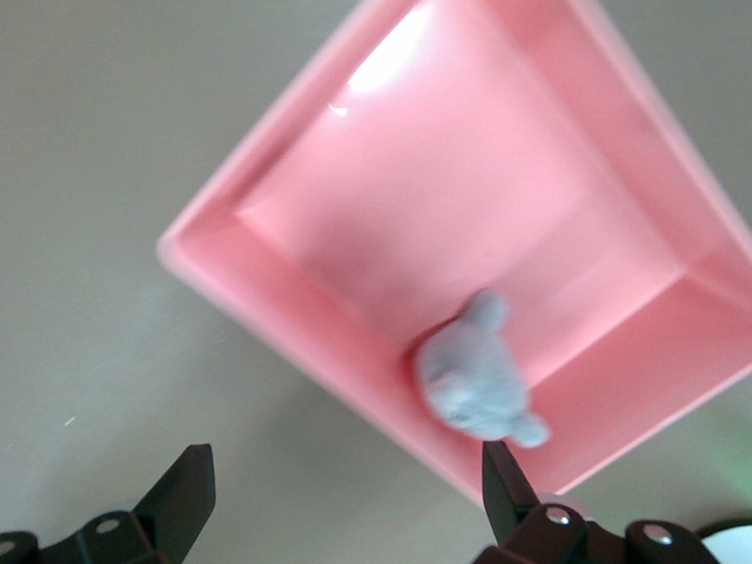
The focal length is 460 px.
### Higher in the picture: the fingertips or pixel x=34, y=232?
pixel x=34, y=232

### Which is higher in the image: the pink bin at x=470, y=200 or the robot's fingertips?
the pink bin at x=470, y=200

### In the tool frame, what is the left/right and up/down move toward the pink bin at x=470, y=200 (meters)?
right: 0.08; up: 0.10

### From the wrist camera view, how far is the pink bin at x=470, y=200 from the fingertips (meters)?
0.23

